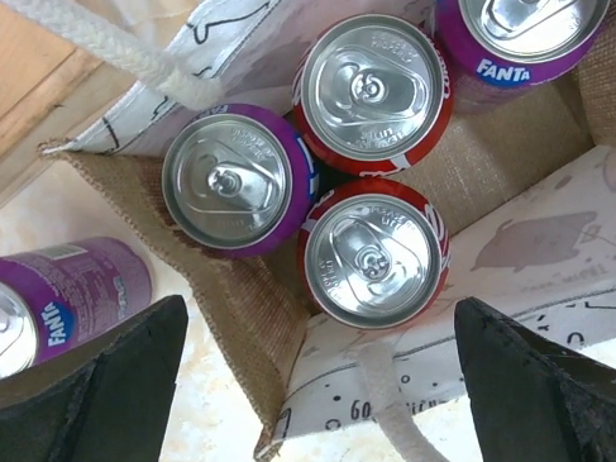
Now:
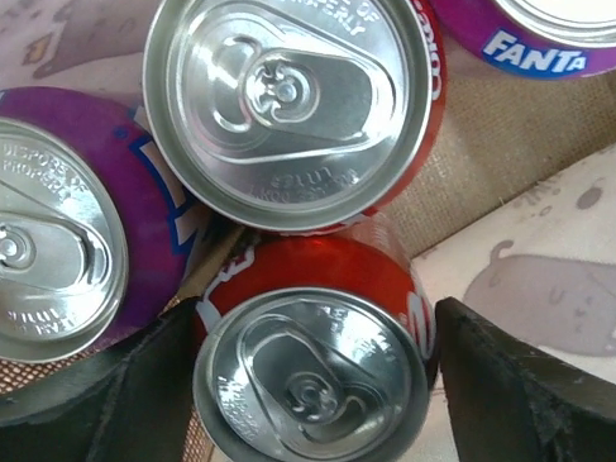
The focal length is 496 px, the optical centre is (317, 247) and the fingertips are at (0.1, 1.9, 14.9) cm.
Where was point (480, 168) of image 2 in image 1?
[489, 178]
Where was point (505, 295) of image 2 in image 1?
[506, 247]
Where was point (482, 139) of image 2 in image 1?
[490, 157]
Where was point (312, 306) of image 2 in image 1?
[375, 209]
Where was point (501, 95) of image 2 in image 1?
[501, 126]
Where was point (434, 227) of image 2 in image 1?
[457, 220]
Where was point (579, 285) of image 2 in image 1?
[554, 229]
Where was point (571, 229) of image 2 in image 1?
[550, 202]
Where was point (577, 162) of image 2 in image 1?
[556, 170]
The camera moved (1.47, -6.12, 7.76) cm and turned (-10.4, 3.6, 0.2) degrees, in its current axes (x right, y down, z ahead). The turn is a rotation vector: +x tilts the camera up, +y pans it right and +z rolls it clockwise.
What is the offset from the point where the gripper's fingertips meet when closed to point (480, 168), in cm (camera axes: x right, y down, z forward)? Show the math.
Match in image 1: (489, 178)
Lens distortion: small
Corrected for the turn = (489, 178) rotated by (10.4, -3.6, -0.2) degrees = (461, 85)
Parallax in y = 85 − 168 = -83 px
Pixels from centre = 85 − 247 = -162 px
Depth = (focal length × move down − pixels from centre × move ahead) / parallax = (496 × (-6.12) − (-162) × 7.76) / (-83) = (-3035.52 − (-1257.12)) / (-83) = -1778.4 / (-83) = 21.4 cm
Right of the camera = (x − centre x) × depth / focal length = (480 − 317) × 21.4 / 496 = 7.0 cm
Down from the camera = (y − centre y) × depth / focal length = (168 − 247) × 21.4 / 496 = -3.4 cm
From the fingertips = (right, down, depth) − fingertips = (7.0, -3.4, 21.4) − (0.1, 1.9, 14.9) = (6.9, -5.3, 6.5) cm
Would the fingertips close on that exact spot? no
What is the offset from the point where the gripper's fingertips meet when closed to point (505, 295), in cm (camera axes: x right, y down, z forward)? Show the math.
Match in image 1: (506, 247)
Lens distortion: small
Corrected for the turn = (506, 247) rotated by (10.4, -3.6, -0.2) degrees = (474, 156)
Parallax in y = 156 − 295 = -139 px
Pixels from centre = 156 − 247 = -91 px
Depth = (focal length × move down − pixels from centre × move ahead) / parallax = (496 × (-6.12) − (-91) × 7.76) / (-139) = (-3035.52 − (-706.16)) / (-139) = -2329.36 / (-139) = 16.8 cm
Right of the camera = (x − centre x) × depth / focal length = (505 − 317) × 16.8 / 496 = 6.4 cm
Down from the camera = (y − centre y) × depth / focal length = (295 − 247) × 16.8 / 496 = 1.6 cm
From the fingertips = (right, down, depth) − fingertips = (6.4, 1.6, 16.8) − (0.1, 1.9, 14.9) = (6.3, -0.3, 1.9) cm
Would the fingertips close on that exact spot? no
